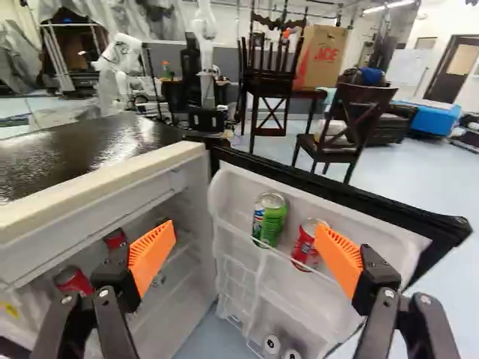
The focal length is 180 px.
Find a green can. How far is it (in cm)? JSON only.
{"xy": [270, 205], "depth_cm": 33.9}
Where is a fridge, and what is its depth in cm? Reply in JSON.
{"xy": [200, 187], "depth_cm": 51.3}
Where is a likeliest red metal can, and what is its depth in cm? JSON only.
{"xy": [70, 280], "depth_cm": 43.1}
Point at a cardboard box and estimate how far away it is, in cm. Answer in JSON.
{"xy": [319, 60], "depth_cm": 211.7}
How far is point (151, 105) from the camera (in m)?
2.119
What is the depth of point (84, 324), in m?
0.101
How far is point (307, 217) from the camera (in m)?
0.340
